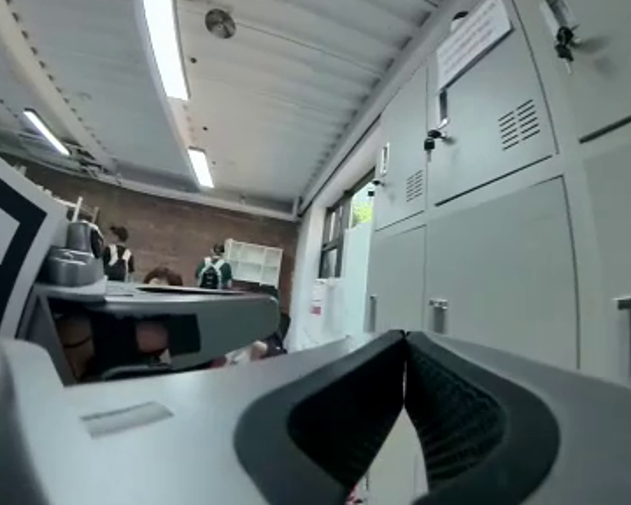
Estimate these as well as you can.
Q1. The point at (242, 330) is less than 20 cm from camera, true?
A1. Yep.

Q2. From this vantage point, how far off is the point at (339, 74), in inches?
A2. Approximately 73.0 in.

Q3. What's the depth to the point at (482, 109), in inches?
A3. Approximately 13.0 in.

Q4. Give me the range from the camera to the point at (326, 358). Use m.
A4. Approximately 0.089 m.

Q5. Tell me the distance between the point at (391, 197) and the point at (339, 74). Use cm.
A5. Approximately 175.8 cm.

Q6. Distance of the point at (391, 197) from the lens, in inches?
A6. Approximately 25.3 in.

